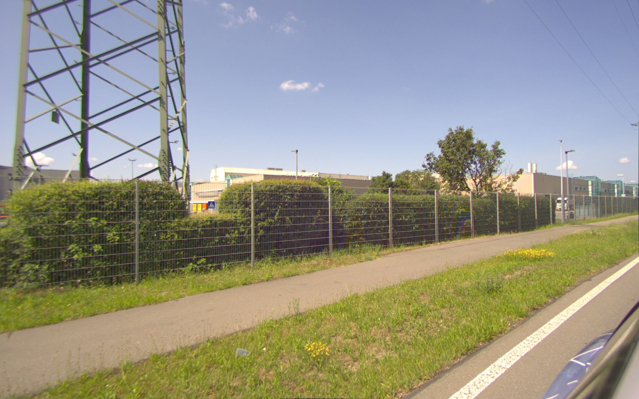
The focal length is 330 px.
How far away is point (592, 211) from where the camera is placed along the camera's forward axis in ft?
84.2

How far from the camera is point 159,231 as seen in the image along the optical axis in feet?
24.4

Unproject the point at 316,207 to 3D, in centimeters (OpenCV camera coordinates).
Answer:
(4, 35, 984)

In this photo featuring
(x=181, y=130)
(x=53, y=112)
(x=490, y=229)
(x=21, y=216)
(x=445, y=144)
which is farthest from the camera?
(x=445, y=144)

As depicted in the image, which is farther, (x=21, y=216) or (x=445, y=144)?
(x=445, y=144)

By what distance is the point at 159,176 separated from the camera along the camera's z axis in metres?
9.38

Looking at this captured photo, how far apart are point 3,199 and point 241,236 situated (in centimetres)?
463

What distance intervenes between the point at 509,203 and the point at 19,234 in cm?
1935

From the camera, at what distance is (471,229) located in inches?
572

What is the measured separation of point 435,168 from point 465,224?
5336 millimetres

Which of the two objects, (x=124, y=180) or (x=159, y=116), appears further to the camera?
(x=159, y=116)

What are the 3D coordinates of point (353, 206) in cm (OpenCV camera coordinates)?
(125, 36, 1069)

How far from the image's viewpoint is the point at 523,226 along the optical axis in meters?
18.5

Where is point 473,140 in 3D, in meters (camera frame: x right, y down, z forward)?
(8.25, -2.75, 17.19)

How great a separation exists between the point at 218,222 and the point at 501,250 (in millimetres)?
8279

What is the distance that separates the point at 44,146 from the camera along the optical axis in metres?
8.84

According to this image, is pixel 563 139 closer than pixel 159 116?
No

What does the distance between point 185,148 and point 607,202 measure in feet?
114

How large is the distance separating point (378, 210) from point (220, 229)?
5.47 metres

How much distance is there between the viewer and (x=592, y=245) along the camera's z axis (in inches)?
387

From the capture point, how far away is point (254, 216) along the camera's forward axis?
26.6 feet

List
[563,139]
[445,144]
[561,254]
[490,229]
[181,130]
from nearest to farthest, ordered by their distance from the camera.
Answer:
[561,254], [181,130], [490,229], [445,144], [563,139]

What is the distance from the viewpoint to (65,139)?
8.96 m
